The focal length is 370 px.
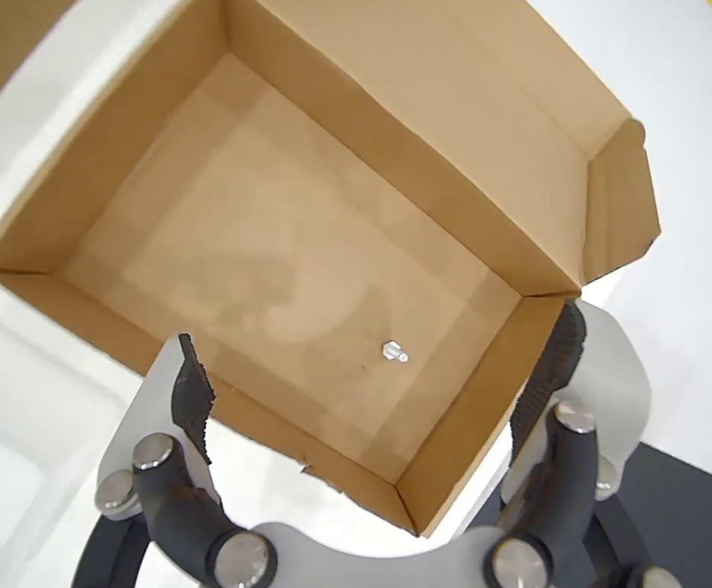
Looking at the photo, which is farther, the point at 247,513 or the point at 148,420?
the point at 247,513

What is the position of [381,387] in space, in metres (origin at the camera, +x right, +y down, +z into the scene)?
(0.017, 0.078, 0.302)

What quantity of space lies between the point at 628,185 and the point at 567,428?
0.33 meters

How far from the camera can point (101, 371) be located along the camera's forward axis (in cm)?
27.1

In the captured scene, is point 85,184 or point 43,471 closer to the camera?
point 85,184

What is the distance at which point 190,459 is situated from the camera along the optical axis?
3.14 inches

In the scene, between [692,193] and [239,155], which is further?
[692,193]

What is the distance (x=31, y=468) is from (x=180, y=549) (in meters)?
0.30

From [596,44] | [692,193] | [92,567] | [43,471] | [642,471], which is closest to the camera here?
[92,567]

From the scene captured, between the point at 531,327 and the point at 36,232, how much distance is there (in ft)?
1.11

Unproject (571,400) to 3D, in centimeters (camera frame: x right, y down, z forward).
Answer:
(4.8, 2.4, 7.8)

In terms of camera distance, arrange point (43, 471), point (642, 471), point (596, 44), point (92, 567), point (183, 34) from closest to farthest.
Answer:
point (92, 567)
point (183, 34)
point (43, 471)
point (596, 44)
point (642, 471)

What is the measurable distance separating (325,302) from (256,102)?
0.16 m

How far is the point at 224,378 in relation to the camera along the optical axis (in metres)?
0.28

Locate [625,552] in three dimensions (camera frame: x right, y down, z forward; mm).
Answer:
(56, 54, 67)

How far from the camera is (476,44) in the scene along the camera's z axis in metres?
0.35

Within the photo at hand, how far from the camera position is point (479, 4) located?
347 millimetres

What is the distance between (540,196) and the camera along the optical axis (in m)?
0.28

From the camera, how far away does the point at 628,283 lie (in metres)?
1.19

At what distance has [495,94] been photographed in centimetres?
32.2

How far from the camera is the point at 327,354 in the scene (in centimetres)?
29.4

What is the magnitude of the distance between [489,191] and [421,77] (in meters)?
0.10

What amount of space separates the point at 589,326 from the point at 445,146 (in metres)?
0.18
